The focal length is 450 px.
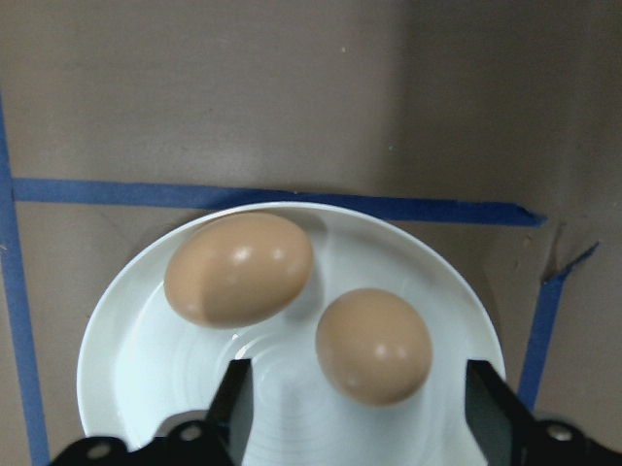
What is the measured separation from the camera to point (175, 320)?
19.5 cm

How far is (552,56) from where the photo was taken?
17.0 centimetres

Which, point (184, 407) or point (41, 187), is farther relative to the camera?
point (184, 407)

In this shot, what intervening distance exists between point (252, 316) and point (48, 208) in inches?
3.98

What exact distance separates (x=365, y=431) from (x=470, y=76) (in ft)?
0.534

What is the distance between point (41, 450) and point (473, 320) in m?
0.217

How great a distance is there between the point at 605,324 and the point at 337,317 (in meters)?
0.128

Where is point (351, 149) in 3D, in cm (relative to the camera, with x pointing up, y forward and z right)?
(3.4, 18.1, 1.5)

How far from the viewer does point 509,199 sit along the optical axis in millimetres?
186

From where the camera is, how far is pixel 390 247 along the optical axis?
0.179 meters

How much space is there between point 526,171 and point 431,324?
0.245 feet

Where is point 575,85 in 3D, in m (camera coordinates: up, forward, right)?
(0.057, 0.173, 0.101)

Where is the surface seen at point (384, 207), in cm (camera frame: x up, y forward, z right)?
(1.1, 18.7, 2.9)

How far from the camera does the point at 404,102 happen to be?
0.576 feet

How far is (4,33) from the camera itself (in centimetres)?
17.0

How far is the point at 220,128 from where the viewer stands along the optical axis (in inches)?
7.04

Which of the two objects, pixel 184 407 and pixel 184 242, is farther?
pixel 184 407

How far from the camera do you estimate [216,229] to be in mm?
161

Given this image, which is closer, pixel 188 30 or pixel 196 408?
pixel 188 30

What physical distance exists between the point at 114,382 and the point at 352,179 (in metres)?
0.137

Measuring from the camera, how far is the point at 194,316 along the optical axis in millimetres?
165
